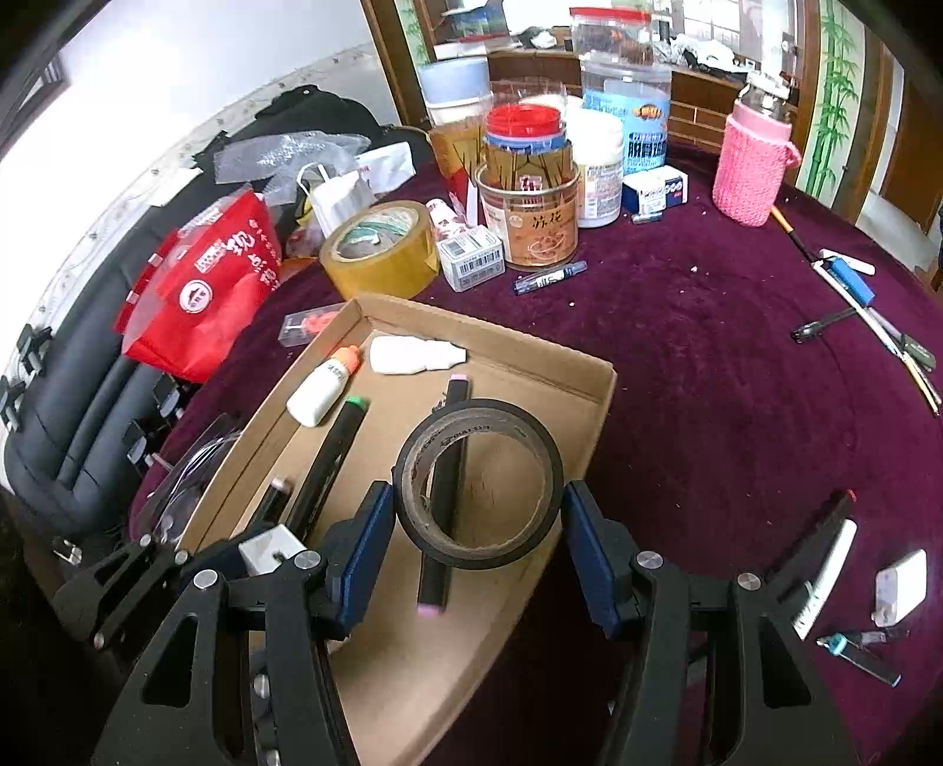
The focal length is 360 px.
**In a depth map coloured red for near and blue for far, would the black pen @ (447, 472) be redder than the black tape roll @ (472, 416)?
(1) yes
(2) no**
2

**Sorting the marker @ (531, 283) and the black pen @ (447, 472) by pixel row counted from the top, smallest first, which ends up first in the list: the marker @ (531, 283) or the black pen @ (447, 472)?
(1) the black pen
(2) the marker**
2

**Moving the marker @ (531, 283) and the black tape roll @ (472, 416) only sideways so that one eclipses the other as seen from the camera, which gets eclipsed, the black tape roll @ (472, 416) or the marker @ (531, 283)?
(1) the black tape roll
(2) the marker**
2

